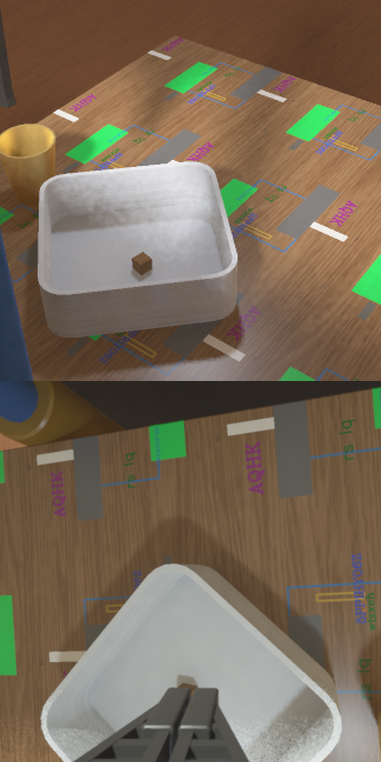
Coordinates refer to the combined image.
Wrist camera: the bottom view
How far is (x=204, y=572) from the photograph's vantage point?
1.103ft

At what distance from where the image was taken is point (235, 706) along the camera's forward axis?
14.53 inches

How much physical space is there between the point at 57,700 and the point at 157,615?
125mm

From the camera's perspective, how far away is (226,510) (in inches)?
14.75

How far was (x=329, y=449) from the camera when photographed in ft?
1.106

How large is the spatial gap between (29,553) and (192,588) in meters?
0.214

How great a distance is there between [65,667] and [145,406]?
1.949 feet

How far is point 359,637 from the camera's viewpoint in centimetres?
32.8

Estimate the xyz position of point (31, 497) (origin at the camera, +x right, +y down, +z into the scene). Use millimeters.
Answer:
(-189, -90, 459)

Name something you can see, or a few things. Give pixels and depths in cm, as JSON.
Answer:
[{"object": "bin", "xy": [201, 655], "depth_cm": 38.2}]

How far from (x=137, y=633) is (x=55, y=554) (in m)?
0.139

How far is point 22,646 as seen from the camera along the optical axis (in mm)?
465

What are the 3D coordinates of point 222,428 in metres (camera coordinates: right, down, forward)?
(0.034, -0.153, 0.376)

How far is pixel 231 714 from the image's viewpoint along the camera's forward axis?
371 mm

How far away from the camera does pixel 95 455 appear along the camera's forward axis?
0.429 m
